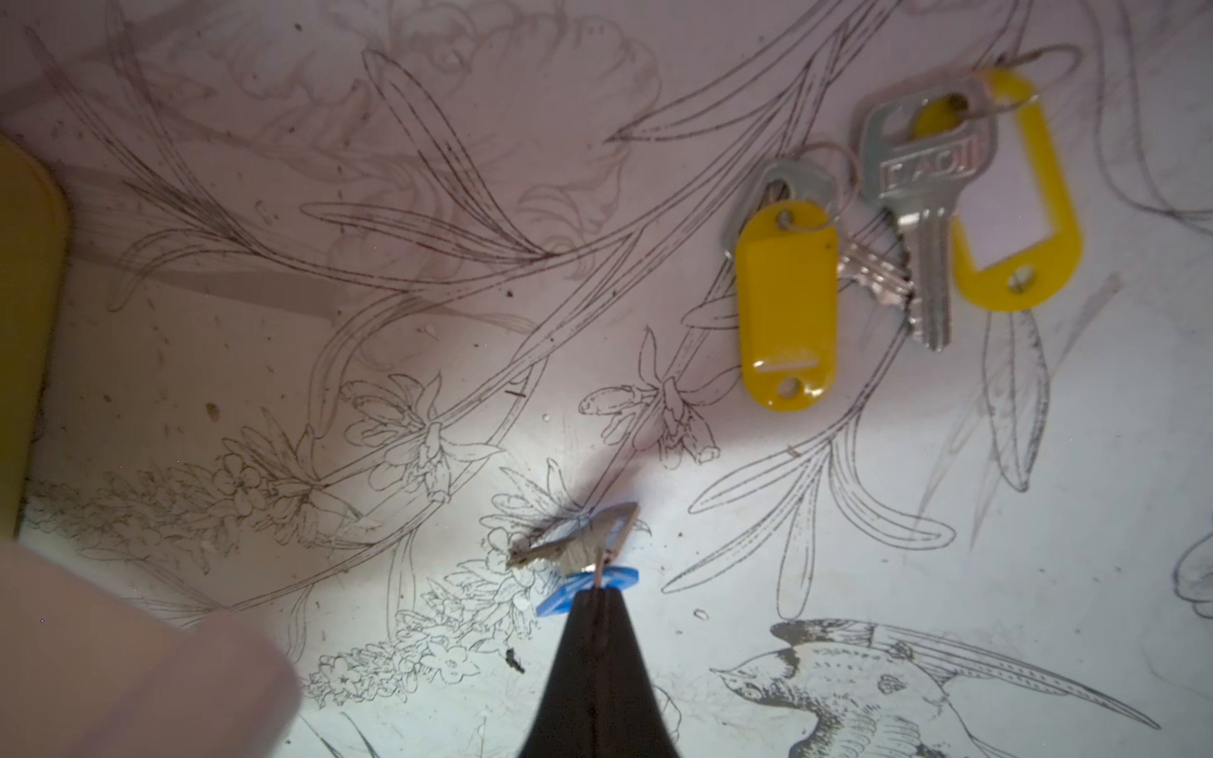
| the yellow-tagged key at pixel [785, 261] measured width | 2.2 cm |
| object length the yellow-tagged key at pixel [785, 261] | 4.8 cm |
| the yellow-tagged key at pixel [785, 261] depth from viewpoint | 9.9 cm |
